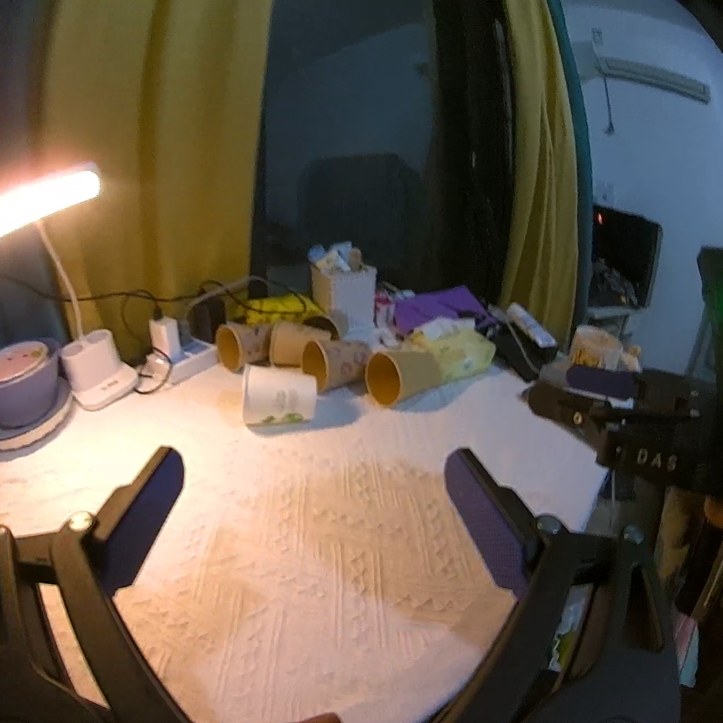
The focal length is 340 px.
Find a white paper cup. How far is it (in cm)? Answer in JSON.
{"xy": [275, 395], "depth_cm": 37.0}
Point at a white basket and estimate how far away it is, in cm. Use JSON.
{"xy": [349, 292], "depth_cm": 59.7}
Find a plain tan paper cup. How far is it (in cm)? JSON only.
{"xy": [334, 362], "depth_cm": 42.8}
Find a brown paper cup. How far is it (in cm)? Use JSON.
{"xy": [399, 375], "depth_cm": 39.3}
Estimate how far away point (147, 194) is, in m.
0.421
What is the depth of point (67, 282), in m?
0.354
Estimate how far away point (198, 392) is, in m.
0.460
